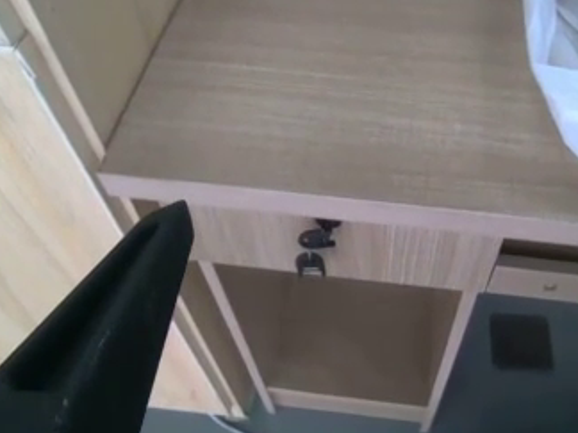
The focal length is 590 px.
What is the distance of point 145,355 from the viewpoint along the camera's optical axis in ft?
0.36

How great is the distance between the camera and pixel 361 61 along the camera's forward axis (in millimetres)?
521

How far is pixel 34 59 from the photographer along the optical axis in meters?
0.40

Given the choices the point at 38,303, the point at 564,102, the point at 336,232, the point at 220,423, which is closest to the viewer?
the point at 564,102

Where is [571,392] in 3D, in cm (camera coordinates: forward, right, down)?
(102.1, 52.7, 32.9)

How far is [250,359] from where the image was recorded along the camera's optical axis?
2.765ft

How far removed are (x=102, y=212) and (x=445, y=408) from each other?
2.509 feet

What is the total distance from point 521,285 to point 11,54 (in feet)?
1.44

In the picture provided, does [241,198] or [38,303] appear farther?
[38,303]

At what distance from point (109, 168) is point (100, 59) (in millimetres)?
82

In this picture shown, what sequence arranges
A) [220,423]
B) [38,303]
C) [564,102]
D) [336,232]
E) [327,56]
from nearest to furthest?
1. [564,102]
2. [336,232]
3. [327,56]
4. [38,303]
5. [220,423]

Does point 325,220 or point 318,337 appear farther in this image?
point 318,337

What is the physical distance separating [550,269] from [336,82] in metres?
0.25

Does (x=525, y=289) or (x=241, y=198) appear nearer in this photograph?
(x=241, y=198)

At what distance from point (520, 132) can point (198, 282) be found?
1.354 ft

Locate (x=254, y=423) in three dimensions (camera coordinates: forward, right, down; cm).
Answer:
(106.6, -6.0, 37.7)

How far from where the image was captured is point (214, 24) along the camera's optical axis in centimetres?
56.4

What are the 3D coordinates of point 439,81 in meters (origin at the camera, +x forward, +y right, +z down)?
(0.499, 0.131, -0.117)

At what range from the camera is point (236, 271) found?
71.0 centimetres

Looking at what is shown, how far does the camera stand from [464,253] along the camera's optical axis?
19.31 inches

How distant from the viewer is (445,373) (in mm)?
761

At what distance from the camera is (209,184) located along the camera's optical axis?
1.483ft

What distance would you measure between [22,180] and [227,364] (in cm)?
46.8
